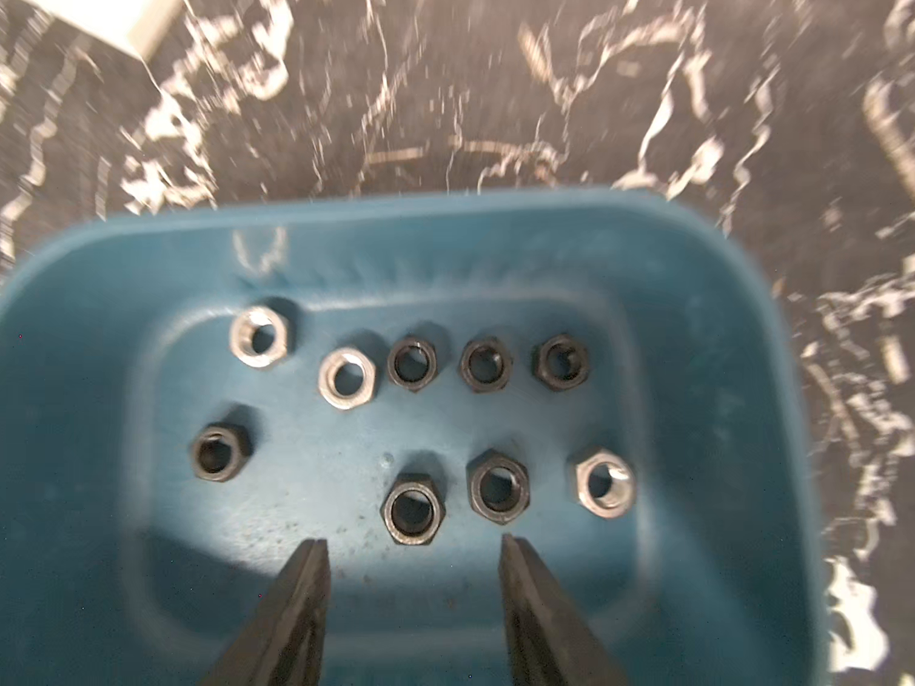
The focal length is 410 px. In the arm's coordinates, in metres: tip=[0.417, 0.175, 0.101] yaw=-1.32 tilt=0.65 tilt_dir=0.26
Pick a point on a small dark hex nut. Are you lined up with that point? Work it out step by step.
Small dark hex nut: pixel (499, 512)
Spot straight below the gripper: (419, 496)
Offset right in the picture ≈ 0.032 m
Offset up in the picture ≈ -0.006 m
Picture right, in the arm's axes = (cos(yaw), sin(yaw)) = (cos(-1.32), sin(-1.32)) = (0.248, -0.969)
Picture up, in the arm's axes = (-sin(yaw), cos(yaw)) = (0.969, 0.248)
Move = offset right × picture right + offset up × picture up = 0.032 × (0.248, -0.969) + (-0.006) × (0.969, 0.248) = (0.002, -0.032) m
Target = tip + move = (0.417, 0.175) + (0.002, -0.032) = (0.419, 0.143) m
Length of the move = √(0.002² + (-0.032)²) = 0.032 m
Lined up (within 0.02 m)? 0.032 ≥ 0.02, so no
